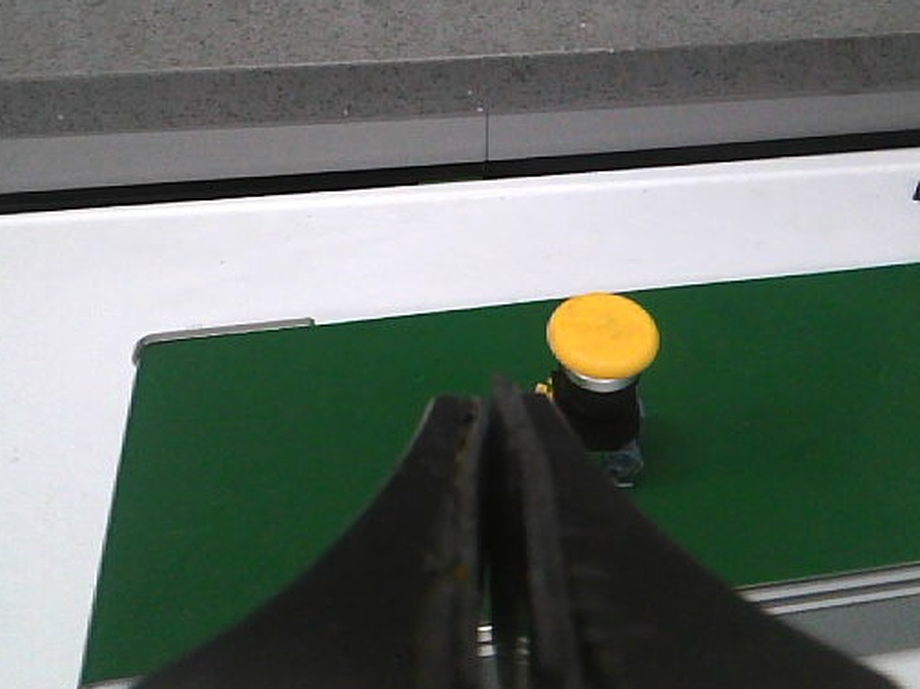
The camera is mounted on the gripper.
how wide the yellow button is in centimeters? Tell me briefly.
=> About 3.7 centimeters, judging by the image.
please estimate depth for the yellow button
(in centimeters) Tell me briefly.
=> The depth is 30.1 centimeters.
